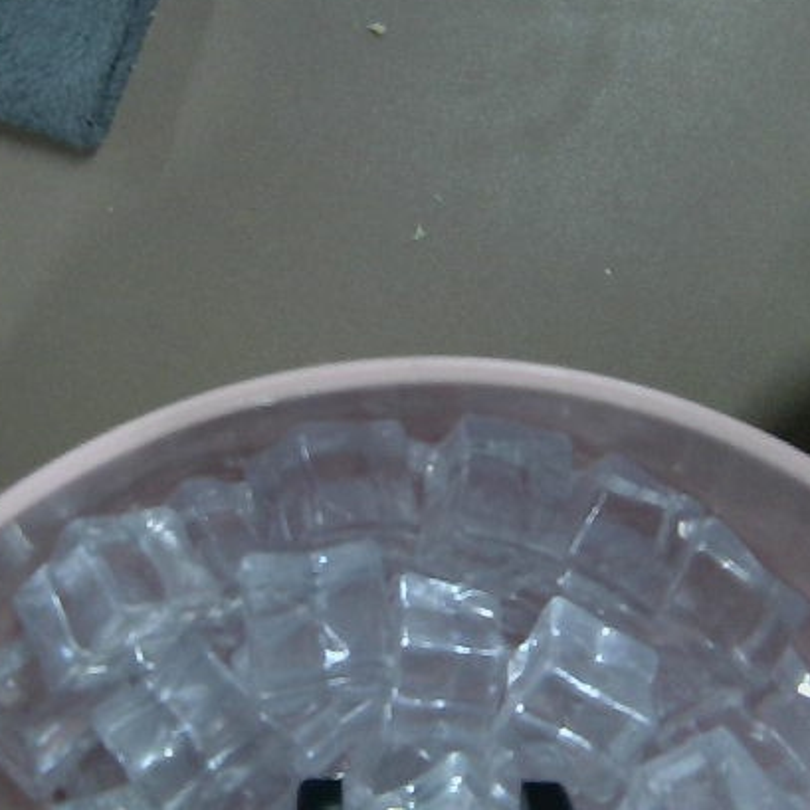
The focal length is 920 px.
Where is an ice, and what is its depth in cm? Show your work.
Position in the image: (577, 715)
Edges: (510, 686), (653, 728)
Span in the image = sqrt((653 - 510)^2 + (728 - 686)^2) = 149 px
Actual span: about 2.6 cm
Depth = focal length * actual span / span in the image = 920 * 2.6 / 149 = 16.1 cm
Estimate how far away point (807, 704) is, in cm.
16.2
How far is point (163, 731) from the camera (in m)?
0.155
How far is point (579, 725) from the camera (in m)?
0.160
